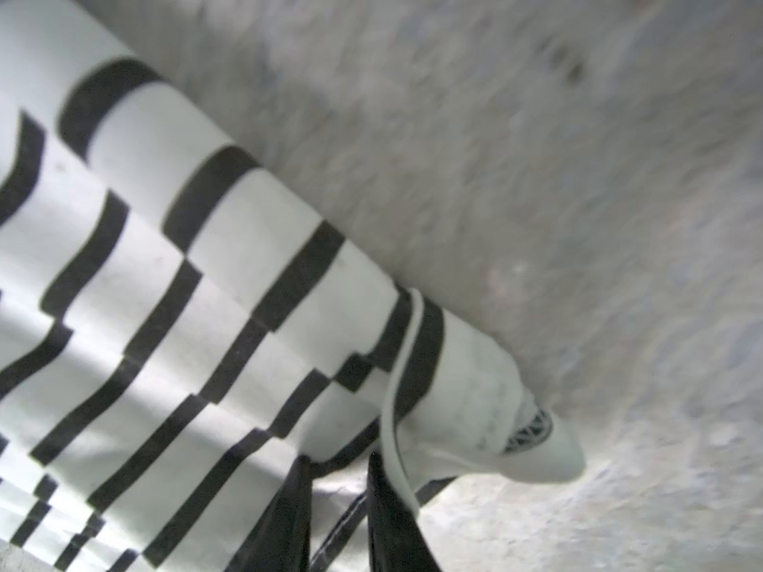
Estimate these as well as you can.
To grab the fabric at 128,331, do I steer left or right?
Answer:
left
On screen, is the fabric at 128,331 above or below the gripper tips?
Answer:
above
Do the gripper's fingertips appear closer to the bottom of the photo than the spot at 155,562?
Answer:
no
